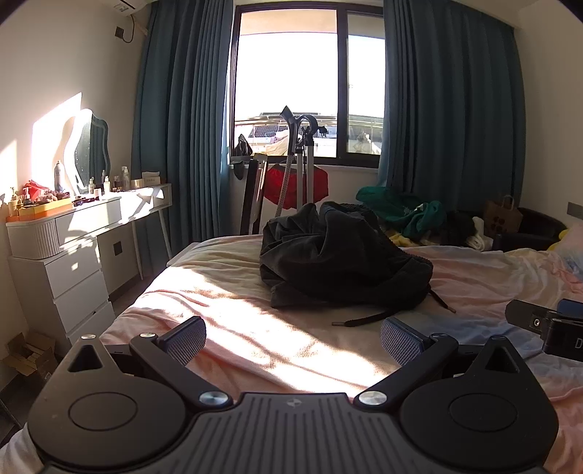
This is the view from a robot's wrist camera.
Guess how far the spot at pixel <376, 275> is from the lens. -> about 54.2 cm
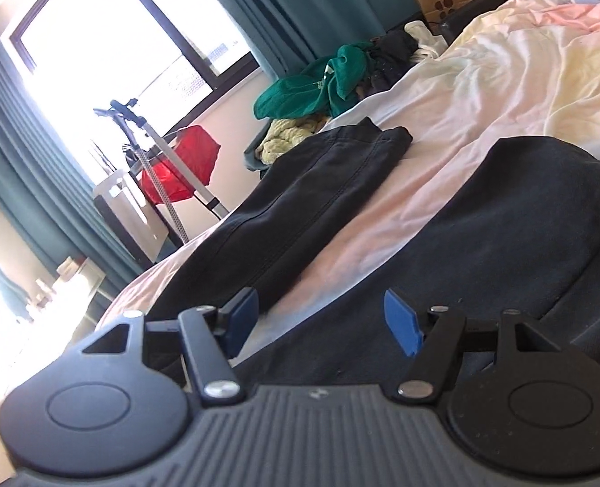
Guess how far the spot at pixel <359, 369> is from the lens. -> about 22.2 cm
